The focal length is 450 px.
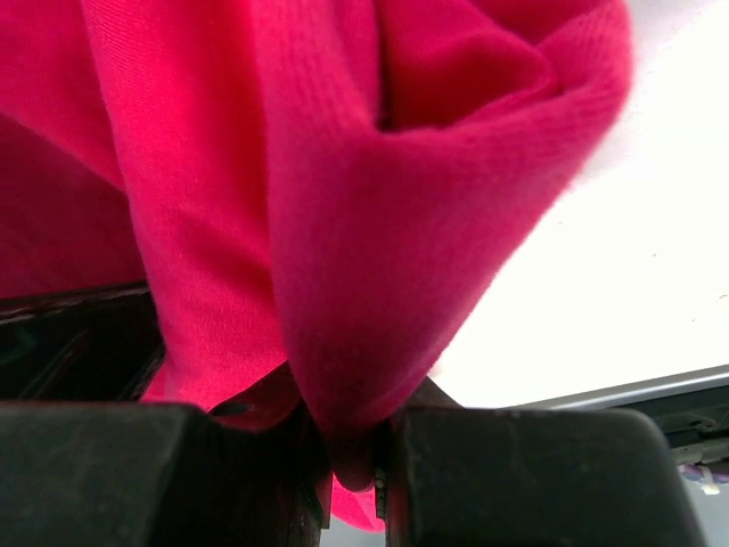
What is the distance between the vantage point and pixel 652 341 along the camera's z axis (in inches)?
8.04

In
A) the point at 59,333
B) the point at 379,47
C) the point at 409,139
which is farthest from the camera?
the point at 59,333

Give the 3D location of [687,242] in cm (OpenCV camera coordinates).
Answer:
(11.5, -1.1, 16.2)

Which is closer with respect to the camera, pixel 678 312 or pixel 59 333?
pixel 59 333

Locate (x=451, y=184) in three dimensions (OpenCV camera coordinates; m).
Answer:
(0.012, -0.014, 0.071)

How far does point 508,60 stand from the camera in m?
0.09

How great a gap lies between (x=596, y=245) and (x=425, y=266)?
112 mm

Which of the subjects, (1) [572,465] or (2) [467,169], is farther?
(2) [467,169]

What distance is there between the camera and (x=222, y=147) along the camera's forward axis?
4.63 inches

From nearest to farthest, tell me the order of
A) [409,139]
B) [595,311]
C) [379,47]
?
[409,139], [379,47], [595,311]

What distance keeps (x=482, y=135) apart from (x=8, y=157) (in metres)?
0.14

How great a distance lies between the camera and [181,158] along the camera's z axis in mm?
118

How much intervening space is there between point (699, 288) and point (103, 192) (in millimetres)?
224

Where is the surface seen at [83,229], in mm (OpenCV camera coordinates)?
(-98, -14, 150)

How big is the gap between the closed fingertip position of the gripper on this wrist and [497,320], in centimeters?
7.2

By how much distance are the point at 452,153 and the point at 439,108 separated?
3.7cm

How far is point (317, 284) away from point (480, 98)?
54mm

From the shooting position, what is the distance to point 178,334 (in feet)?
0.48

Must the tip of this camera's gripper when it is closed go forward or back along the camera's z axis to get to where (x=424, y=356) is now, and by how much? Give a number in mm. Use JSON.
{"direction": "back", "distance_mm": 59}

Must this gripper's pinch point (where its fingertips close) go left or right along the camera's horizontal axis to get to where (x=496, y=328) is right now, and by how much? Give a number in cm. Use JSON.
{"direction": "right", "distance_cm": 5.9}

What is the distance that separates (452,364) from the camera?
213mm

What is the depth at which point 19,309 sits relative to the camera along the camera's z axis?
11.8cm

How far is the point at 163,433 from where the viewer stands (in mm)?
32

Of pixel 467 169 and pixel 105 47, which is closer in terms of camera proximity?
pixel 467 169

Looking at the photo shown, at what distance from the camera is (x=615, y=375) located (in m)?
0.22

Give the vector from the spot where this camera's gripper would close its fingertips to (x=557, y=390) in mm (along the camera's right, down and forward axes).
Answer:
(101, 43, 83)

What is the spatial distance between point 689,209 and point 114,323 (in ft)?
0.64
